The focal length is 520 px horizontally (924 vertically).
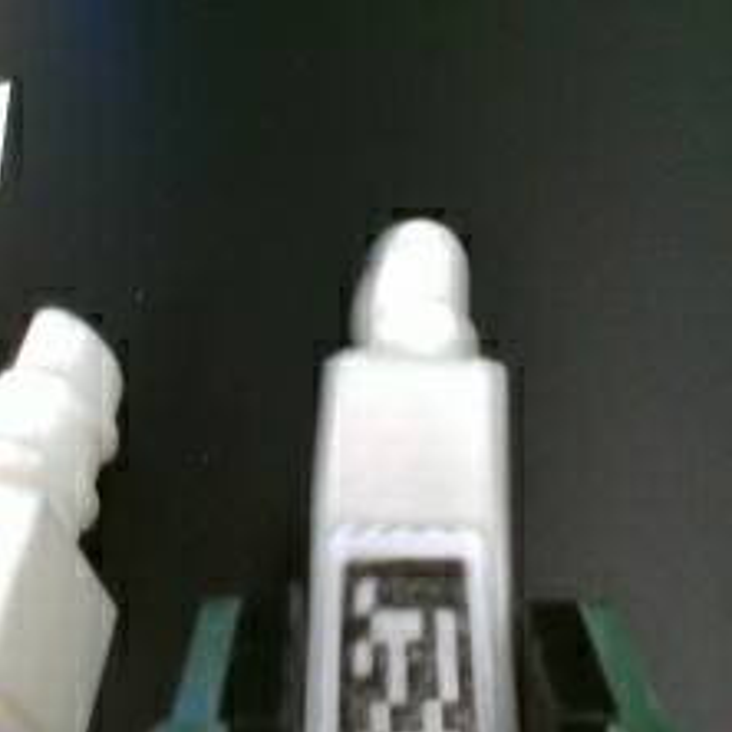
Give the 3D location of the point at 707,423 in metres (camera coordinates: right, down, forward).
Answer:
(0.080, 0.008, 0.122)

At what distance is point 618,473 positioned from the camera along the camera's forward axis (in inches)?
4.67

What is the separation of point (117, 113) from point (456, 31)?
0.376 ft

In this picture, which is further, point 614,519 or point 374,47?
point 374,47

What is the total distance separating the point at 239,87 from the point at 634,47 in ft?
0.429

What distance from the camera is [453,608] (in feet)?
0.259

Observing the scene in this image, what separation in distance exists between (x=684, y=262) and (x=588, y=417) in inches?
1.64

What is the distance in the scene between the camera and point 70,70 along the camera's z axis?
0.598 ft

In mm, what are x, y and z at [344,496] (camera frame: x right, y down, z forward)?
(-4, 12, 87)

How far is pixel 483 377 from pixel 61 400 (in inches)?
3.24

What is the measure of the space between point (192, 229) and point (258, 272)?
0.076ft

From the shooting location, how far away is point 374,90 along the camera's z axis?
0.557 ft

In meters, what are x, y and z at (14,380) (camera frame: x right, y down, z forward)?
(-0.069, 0.002, 0.104)

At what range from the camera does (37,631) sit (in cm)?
9.0

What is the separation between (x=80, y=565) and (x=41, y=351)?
27 millimetres

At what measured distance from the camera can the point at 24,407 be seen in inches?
4.01

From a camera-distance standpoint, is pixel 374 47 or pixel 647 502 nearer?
pixel 647 502

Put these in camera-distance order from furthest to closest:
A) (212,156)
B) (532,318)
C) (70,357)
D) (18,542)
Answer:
(212,156)
(532,318)
(70,357)
(18,542)

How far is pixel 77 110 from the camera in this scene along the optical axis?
0.573ft

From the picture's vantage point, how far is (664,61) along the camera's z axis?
0.549 ft

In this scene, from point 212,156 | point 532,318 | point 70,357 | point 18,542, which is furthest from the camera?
point 212,156

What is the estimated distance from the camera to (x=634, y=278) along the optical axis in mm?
138

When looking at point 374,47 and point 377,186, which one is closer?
point 377,186
